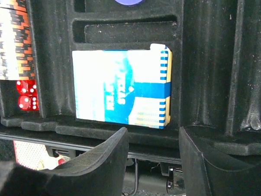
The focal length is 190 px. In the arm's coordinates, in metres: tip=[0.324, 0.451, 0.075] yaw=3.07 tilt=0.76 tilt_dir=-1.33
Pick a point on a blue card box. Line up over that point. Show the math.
Blue card box: pixel (121, 89)
Spot straight below the gripper: (158, 124)
Error right in the image ≈ -0.034 m
Error up in the image ≈ 0.031 m
Image right, in the arm's axes = (cos(yaw), sin(yaw)) = (cos(3.07), sin(3.07)) = (-0.997, 0.072)
Image up, in the arm's axes = (-sin(yaw), cos(yaw)) = (-0.072, -0.997)
Move = error right × image right + error up × image up = -0.034 × (-0.997, 0.072) + 0.031 × (-0.072, -0.997) = (0.032, -0.033) m
New position = tip + move = (0.324, 0.451) + (0.032, -0.033) = (0.356, 0.418) m
Distance to move = √(0.032² + (-0.033)²) = 0.046 m
Lined up before the move (within 0.02 m)? 0.046 ≥ 0.02, so no
